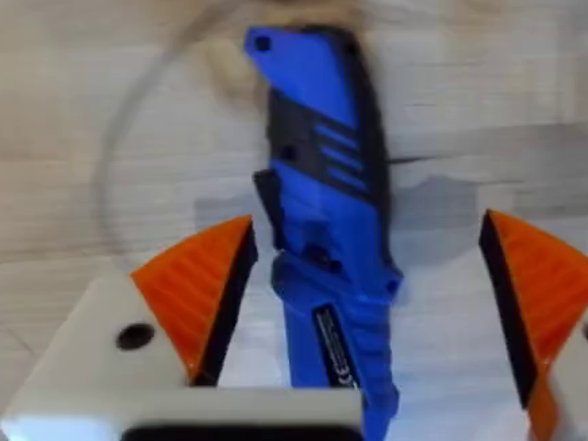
Relative to the camera, point [258, 233] sits at a depth of 24cm.
Of point [95, 248] and point [331, 383], the more distant from the viewpoint is point [95, 248].
Relative to the camera, point [556, 22] sits at a depth of 21cm.
A string stretched from point [423, 20] to point [331, 383] would measure 16cm.
From where the picture was taken, point [553, 158] is about 22cm away.
The distance from point [553, 158] to point [95, 248] is 22cm.
Looking through the camera, point [226, 14] is about 21cm away.
